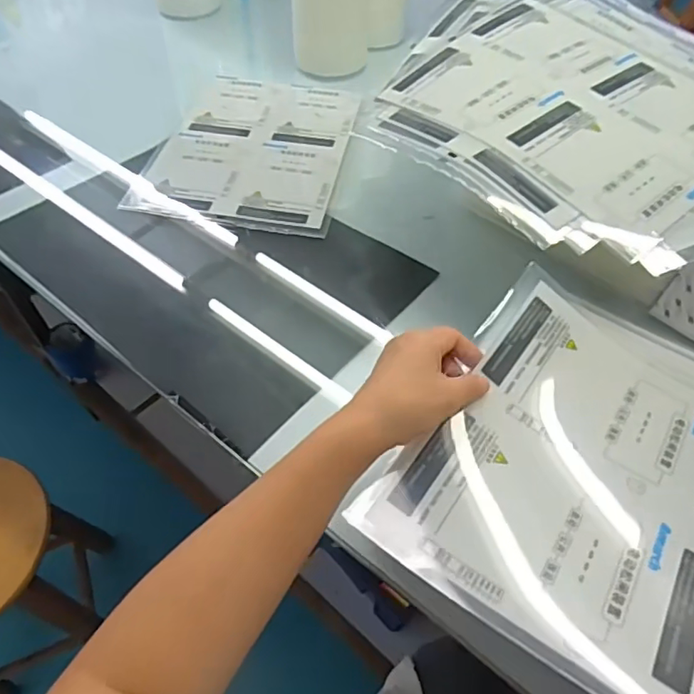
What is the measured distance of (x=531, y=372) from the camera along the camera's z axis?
455mm

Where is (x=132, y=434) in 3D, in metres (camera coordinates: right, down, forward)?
(-0.513, 0.211, 1.320)

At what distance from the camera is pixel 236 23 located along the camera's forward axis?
1.28 meters

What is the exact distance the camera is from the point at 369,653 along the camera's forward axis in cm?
91.7

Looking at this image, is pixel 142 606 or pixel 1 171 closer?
pixel 142 606

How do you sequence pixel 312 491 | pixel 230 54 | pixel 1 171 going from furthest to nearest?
1. pixel 1 171
2. pixel 230 54
3. pixel 312 491

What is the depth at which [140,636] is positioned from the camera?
298 millimetres

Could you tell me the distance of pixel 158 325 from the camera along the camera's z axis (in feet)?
4.64

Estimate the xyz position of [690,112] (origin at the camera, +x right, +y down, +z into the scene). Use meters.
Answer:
(0.371, -0.253, 0.594)

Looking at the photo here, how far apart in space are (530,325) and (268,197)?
0.45 meters

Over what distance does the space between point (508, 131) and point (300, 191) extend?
317 mm

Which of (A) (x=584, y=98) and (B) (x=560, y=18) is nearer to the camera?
(A) (x=584, y=98)

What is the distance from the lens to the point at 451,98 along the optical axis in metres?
0.62

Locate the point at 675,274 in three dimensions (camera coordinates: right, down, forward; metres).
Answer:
(0.409, -0.090, 0.686)

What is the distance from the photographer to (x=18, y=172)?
6.853 feet

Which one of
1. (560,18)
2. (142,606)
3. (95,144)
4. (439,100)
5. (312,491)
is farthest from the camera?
(95,144)

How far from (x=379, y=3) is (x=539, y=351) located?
2.735 feet

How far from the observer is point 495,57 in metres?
0.67

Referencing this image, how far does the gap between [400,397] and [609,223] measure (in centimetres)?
29.0

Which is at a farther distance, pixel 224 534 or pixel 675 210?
pixel 675 210

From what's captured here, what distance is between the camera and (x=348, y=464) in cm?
36.4

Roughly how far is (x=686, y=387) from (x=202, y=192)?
63.8 centimetres

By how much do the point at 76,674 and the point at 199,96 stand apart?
4.369 ft
